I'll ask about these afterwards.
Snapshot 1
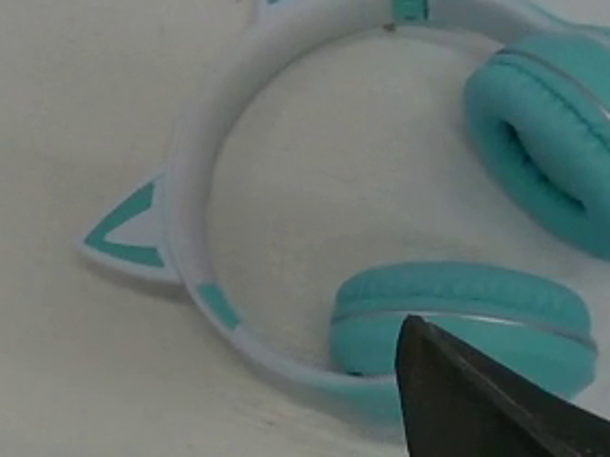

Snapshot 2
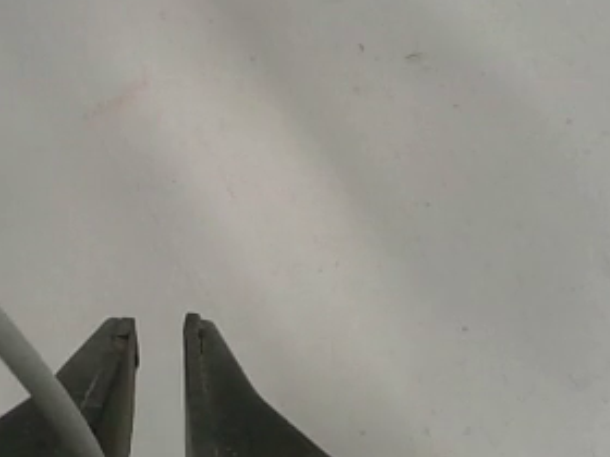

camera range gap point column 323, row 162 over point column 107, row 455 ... 19.0 centimetres.
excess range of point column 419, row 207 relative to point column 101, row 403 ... 18.4 centimetres.
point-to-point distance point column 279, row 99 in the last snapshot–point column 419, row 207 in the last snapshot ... 6.6 centimetres.
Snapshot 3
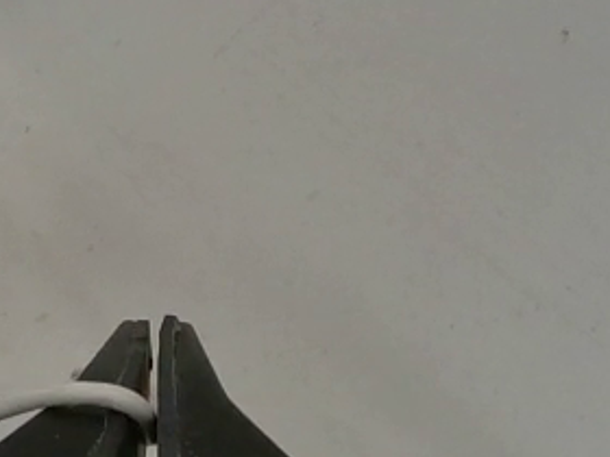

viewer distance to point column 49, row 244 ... 43.1 centimetres.
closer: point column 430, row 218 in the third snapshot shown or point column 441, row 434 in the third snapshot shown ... Point column 441, row 434 in the third snapshot shown.
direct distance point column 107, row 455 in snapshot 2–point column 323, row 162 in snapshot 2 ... 20.0 centimetres.
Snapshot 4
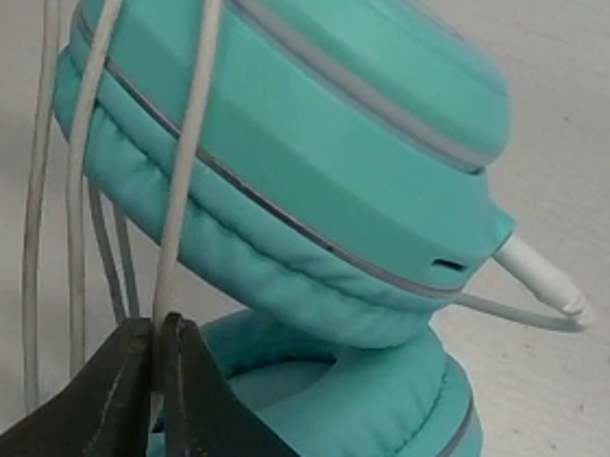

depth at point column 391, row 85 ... 13.5 centimetres.
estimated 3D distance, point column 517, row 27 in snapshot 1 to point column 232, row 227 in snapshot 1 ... 13.9 centimetres.
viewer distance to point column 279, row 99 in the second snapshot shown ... 31.3 centimetres.
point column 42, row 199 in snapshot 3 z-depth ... 44.8 centimetres.
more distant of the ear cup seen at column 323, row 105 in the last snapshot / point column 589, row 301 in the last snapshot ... Point column 589, row 301 in the last snapshot.
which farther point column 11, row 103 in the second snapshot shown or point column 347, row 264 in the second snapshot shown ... Point column 11, row 103 in the second snapshot shown.
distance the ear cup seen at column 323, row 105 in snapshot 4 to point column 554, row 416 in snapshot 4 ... 22.1 centimetres.
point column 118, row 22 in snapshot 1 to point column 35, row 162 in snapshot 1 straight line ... 7.7 centimetres.
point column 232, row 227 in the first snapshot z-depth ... 36.6 centimetres.
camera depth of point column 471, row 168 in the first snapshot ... 37.1 centimetres.
